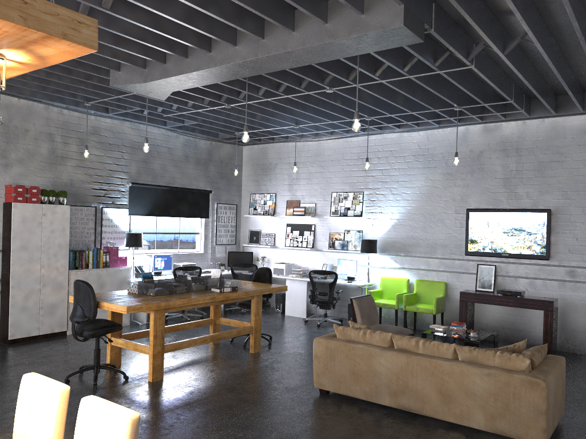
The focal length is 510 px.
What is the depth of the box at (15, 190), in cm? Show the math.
Endpoints: (4, 189), (26, 189)
Actual size ≈ 31.7 cm
Size in pixels = 26 - 4 = 22 px
Depth = focal length · actual size / size in pixels = 510 · 31.7 / 22 = 734.9 cm
